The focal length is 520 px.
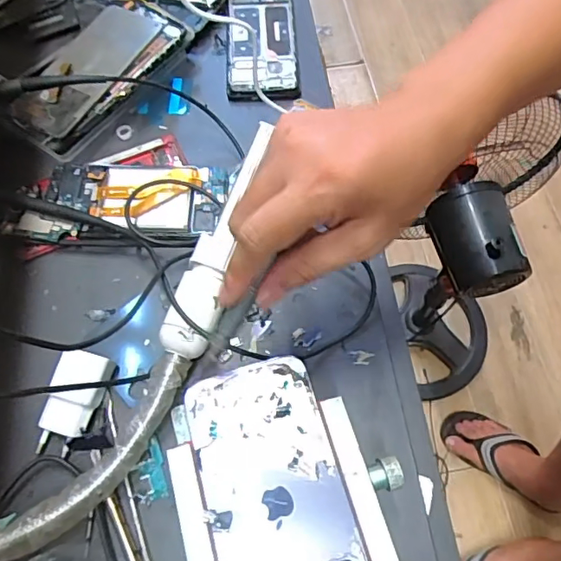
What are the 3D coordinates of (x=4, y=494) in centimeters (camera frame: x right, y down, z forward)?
(-18.5, 14.4, 36.1)

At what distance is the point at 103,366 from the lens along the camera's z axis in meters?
0.382

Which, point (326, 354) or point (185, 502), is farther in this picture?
point (326, 354)

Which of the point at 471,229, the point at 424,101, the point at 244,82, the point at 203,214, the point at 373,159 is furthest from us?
the point at 471,229

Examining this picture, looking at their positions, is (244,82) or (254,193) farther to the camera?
(244,82)

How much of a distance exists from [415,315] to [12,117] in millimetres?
897

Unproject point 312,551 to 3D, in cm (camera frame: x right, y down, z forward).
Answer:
(1.8, 14.6, 28.6)

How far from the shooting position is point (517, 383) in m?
1.143

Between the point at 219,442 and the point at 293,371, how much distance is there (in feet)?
0.198

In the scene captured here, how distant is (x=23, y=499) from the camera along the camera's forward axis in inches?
14.07

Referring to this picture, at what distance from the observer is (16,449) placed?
1.218 ft

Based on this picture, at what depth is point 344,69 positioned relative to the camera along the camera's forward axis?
60.69 inches

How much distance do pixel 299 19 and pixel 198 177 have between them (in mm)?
233

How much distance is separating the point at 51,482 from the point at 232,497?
0.471 ft

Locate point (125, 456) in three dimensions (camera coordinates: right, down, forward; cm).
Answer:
(-10.0, 11.4, 34.7)

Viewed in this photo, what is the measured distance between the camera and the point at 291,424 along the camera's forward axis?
312mm

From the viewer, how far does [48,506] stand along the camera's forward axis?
1.111 feet

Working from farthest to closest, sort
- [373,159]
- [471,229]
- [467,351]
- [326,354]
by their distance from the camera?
[467,351] > [471,229] > [326,354] > [373,159]

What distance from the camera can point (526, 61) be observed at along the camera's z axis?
29.8 cm

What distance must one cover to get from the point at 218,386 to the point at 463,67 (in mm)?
237

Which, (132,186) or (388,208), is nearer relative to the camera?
(388,208)

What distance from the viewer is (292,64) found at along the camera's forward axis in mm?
515

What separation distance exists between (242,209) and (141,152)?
0.245 m
